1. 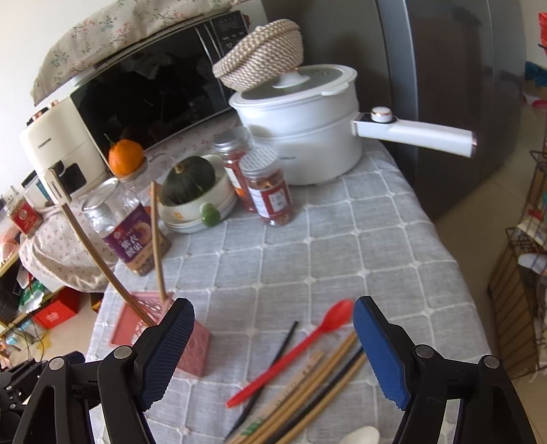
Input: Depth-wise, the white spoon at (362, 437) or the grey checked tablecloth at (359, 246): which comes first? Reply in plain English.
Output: The white spoon, it seems.
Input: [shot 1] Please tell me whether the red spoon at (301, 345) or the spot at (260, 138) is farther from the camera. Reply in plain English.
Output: The spot at (260, 138), I'd say.
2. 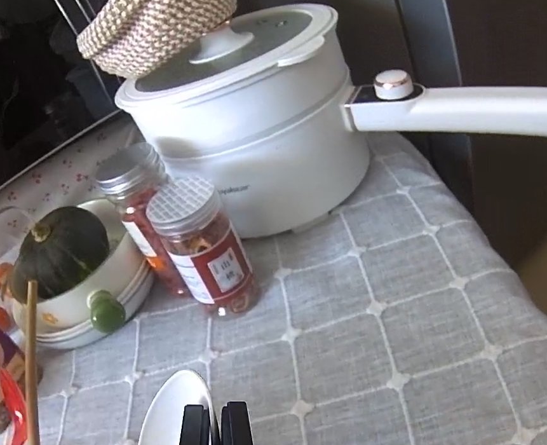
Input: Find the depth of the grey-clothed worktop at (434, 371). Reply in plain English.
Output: Roughly 31.2 centimeters.
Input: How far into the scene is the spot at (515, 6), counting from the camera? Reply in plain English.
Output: It's roughly 50.1 centimeters from the lens.
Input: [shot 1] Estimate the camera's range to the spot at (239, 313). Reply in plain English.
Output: Looks like 32.9 centimeters.
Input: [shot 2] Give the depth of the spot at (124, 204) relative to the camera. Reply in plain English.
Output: About 39.2 centimeters from the camera.
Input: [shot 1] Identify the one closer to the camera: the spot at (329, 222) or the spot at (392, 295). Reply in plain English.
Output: Should be the spot at (392, 295).
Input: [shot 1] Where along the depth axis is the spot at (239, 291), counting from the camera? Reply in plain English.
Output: It's 35.3 centimeters away.
